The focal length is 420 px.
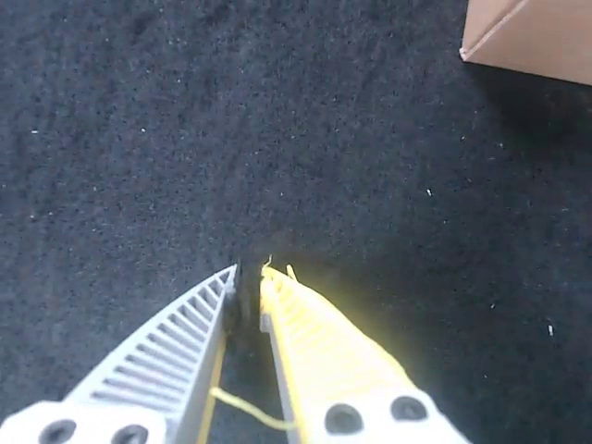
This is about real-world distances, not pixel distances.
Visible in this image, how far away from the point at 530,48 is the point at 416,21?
0.042 meters

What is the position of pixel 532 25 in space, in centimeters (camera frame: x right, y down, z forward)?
(7.9, -6.1, 13.5)

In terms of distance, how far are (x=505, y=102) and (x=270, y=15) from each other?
0.096m

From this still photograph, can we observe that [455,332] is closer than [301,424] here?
No

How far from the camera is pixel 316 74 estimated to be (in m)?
0.161

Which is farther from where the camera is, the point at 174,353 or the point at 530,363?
the point at 530,363

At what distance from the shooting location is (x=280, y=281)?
0.126 meters

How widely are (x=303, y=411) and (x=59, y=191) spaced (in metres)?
0.126

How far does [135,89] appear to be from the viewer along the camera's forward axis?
16.1 centimetres

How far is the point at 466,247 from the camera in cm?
15.5

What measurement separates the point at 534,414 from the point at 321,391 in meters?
0.112

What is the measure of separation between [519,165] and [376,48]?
2.74 inches

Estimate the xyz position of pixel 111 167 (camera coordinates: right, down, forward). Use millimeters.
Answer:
(-65, -18, 158)

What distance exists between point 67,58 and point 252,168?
0.084 m

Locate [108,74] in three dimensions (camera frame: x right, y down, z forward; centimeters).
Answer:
(-6.8, -5.4, 16.2)

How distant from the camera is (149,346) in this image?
9.6cm

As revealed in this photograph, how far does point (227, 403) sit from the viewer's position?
5.91 inches

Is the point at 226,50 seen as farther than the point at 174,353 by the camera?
Yes

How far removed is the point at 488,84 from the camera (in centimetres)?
16.1

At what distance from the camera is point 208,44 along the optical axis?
16.3cm

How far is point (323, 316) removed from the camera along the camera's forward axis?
0.105 meters
